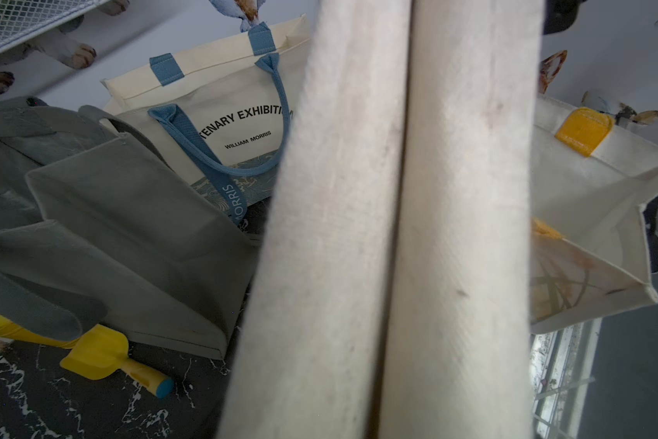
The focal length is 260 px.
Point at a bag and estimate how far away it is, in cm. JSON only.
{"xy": [599, 172], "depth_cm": 26.8}
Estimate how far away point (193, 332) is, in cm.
36.6
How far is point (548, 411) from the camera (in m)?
0.335
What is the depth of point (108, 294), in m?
0.271
